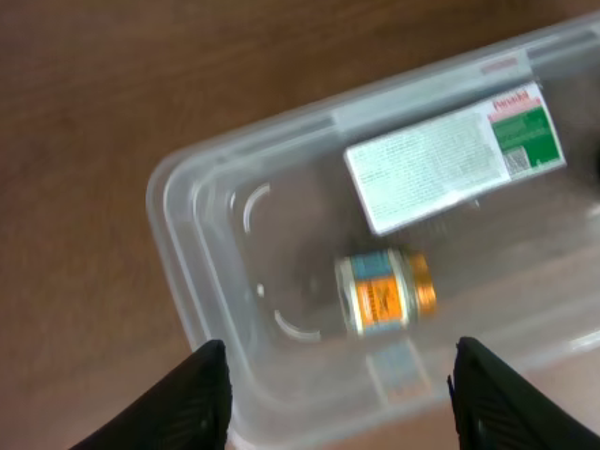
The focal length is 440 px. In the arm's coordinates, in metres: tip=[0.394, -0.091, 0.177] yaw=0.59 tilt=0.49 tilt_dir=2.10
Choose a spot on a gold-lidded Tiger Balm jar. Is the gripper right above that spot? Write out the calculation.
Gold-lidded Tiger Balm jar: pixel (385, 280)
Spot straight below the gripper: (332, 269)
Gap right in the image ≈ 0.028 m
Gap up in the image ≈ -0.002 m
Image right, in the arm's axes = (cos(yaw), sin(yaw)) = (cos(0.59), sin(0.59)) = (0.831, 0.556)
Image up, in the arm's axes = (-sin(yaw), cos(yaw)) = (-0.556, 0.831)
Move = gap right × image right + gap up × image up = 0.028 × (0.831, 0.556) + (-0.002) × (-0.556, 0.831) = (0.024, 0.014) m
Goal = tip + move = (0.394, -0.091) + (0.024, 0.014) = (0.418, -0.077) m
Length of the move = √(0.024² + 0.014²) = 0.028 m
Lined up (within 0.02 m)? 0.028 ≥ 0.02, so no
